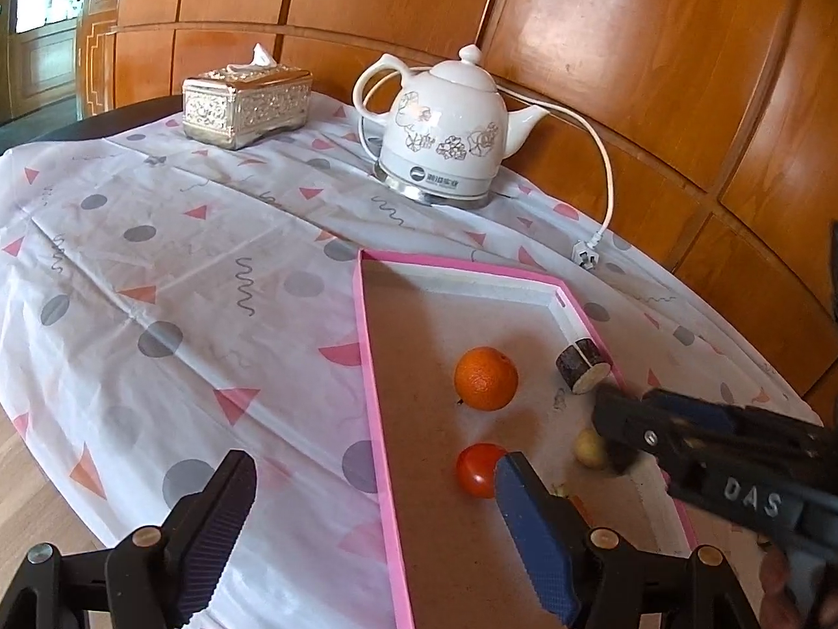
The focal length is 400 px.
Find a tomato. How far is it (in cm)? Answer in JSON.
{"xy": [476, 463], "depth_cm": 18.5}
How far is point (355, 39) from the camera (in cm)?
50.9
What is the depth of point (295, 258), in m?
0.309
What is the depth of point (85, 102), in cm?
158.3
